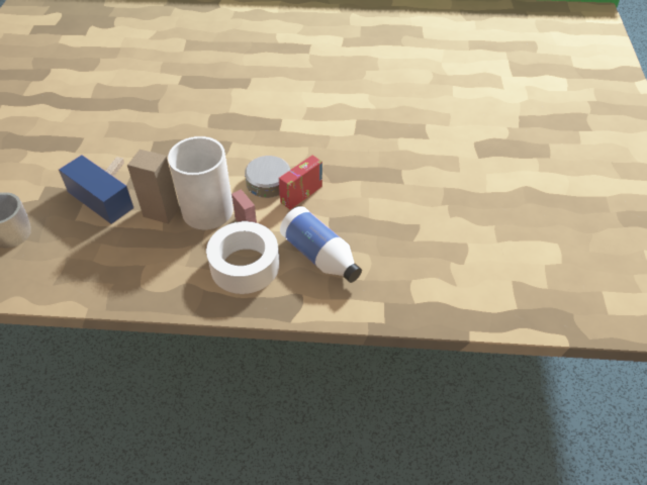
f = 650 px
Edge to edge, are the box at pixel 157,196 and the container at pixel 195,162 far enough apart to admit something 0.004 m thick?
yes
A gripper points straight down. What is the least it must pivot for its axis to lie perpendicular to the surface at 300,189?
90 deg
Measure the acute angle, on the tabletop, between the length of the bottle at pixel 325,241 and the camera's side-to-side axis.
49 deg
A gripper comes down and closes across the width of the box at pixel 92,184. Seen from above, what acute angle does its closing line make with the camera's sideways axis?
50 deg
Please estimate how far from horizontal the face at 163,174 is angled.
90 deg
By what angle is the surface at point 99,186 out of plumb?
90 deg
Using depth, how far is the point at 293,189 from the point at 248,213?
0.099 m
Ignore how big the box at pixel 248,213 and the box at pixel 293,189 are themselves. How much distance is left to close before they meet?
0.068 m
